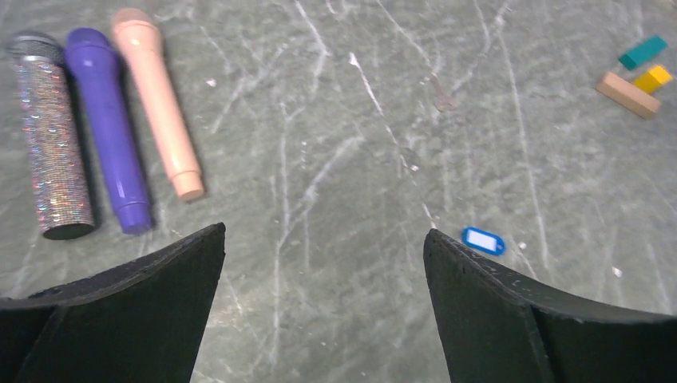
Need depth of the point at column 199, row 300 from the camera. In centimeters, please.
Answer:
It's 12.3 centimeters away.
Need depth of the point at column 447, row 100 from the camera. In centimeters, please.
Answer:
It's 43.1 centimeters away.
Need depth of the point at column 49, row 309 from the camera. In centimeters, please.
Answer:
It's 6.0 centimeters away.
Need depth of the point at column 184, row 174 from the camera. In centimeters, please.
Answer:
It's 33.6 centimeters away.
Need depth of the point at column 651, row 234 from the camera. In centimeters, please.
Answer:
It's 39.1 centimeters away.
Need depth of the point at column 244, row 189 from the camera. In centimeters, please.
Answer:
It's 36.5 centimeters away.
